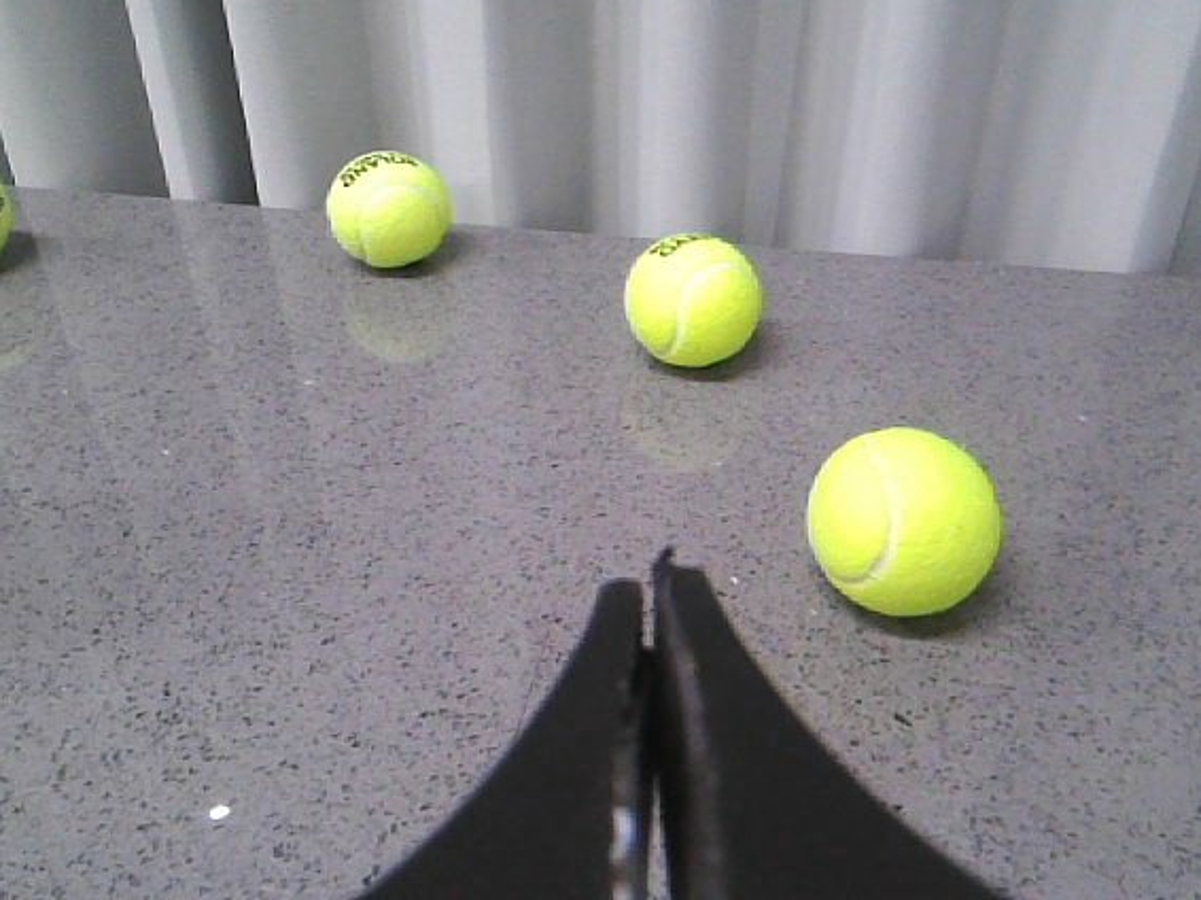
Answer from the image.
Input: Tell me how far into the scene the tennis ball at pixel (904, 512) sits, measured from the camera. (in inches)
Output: 13.9 in
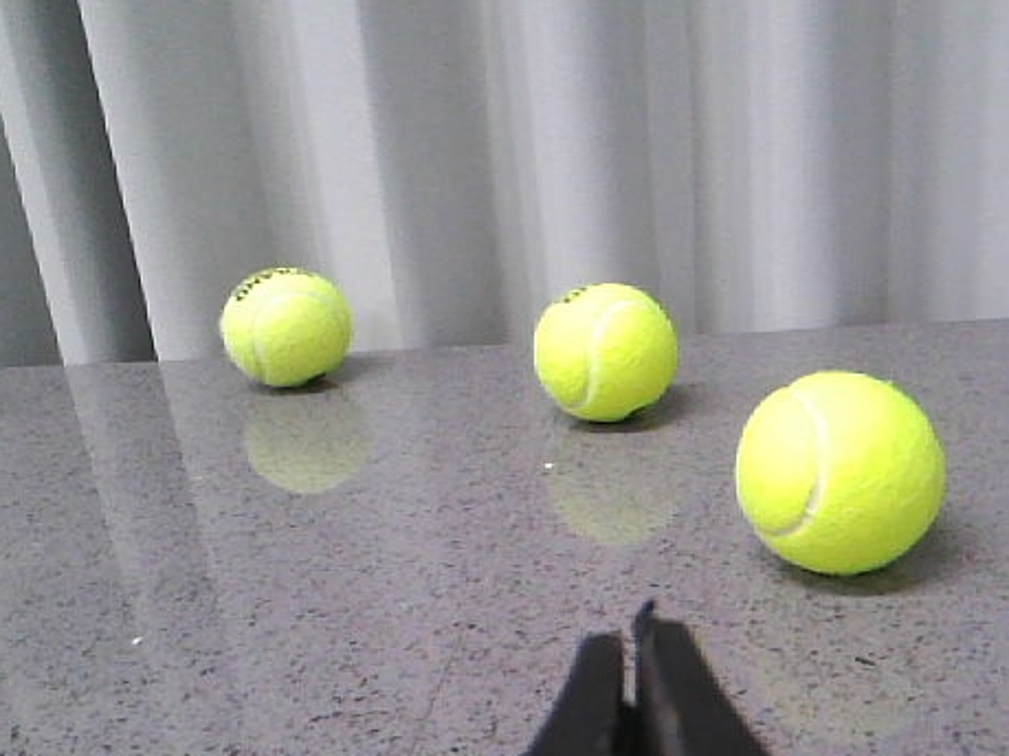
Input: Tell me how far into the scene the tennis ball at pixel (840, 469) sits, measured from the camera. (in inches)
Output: 13.0 in
